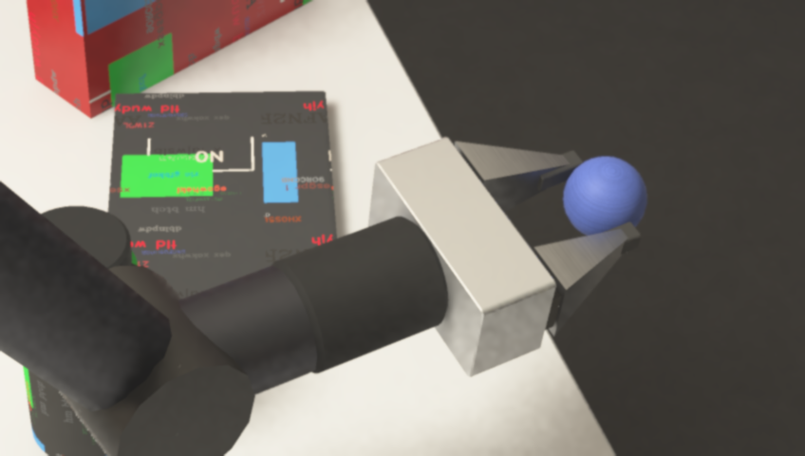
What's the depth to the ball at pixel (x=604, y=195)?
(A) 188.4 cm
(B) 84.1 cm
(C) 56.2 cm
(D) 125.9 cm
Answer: B
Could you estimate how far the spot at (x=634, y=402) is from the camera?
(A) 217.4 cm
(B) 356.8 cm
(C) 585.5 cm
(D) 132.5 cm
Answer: A
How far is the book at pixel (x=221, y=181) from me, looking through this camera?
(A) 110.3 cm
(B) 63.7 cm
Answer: A
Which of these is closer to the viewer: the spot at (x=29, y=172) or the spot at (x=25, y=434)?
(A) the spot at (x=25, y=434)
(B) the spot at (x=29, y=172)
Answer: A
